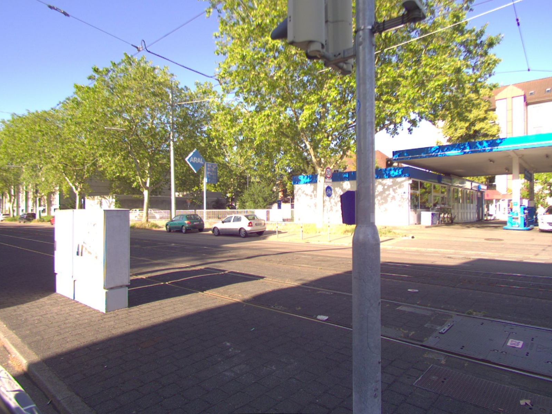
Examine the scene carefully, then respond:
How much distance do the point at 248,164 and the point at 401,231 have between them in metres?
37.2

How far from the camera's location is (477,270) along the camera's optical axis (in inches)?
307

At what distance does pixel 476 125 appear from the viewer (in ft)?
161

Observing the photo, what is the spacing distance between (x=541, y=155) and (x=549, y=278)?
19236 millimetres

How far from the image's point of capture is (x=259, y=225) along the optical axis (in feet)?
70.2

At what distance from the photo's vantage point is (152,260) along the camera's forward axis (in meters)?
9.97

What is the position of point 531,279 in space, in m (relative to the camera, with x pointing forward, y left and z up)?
(6.80, -5.02, -1.38)

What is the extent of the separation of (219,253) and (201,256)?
3.18 ft

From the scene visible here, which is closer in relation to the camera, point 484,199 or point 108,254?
point 108,254

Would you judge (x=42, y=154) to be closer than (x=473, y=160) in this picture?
No

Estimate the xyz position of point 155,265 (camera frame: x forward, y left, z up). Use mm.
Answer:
(9019, 3172, -1485)

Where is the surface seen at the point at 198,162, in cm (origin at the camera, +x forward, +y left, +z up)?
(3084, 694, 391)

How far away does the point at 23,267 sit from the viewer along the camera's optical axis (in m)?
8.74

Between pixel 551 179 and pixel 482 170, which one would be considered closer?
pixel 482 170

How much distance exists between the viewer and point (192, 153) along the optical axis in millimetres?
33476

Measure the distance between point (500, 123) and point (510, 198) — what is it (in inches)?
444

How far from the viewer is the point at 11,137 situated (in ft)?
155

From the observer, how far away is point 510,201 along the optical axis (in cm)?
4962

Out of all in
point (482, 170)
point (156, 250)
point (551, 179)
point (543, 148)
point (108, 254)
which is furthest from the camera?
point (551, 179)

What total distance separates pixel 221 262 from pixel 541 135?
1835cm

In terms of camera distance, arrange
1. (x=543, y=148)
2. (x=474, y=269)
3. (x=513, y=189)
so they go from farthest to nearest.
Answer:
1. (x=513, y=189)
2. (x=543, y=148)
3. (x=474, y=269)

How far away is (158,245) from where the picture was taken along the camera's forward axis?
14572 millimetres

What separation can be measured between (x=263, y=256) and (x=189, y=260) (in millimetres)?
2269
